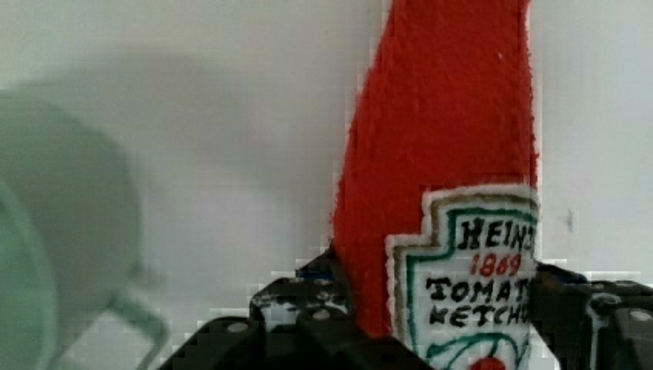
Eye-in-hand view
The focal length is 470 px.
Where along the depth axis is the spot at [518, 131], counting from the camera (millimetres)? 149 mm
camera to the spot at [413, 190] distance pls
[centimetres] 14.7 cm
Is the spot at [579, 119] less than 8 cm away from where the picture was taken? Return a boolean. false
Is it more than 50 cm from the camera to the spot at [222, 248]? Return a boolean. false
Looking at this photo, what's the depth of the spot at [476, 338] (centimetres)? 14.7 cm
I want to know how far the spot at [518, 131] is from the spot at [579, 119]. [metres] 0.061 m
